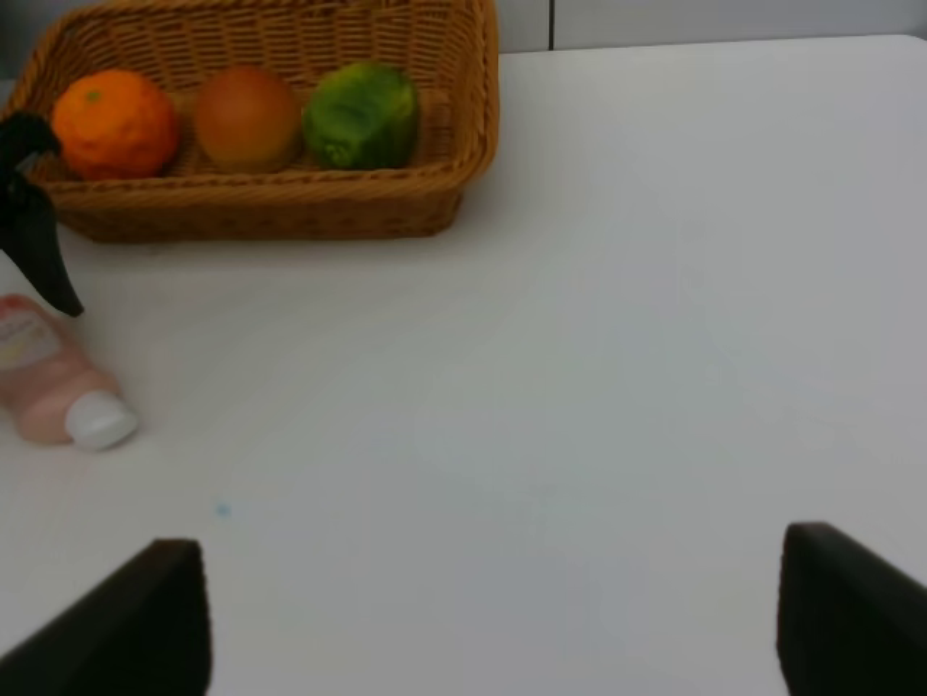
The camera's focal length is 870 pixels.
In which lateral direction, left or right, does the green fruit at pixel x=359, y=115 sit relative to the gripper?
left
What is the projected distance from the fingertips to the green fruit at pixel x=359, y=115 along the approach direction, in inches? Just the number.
16.0
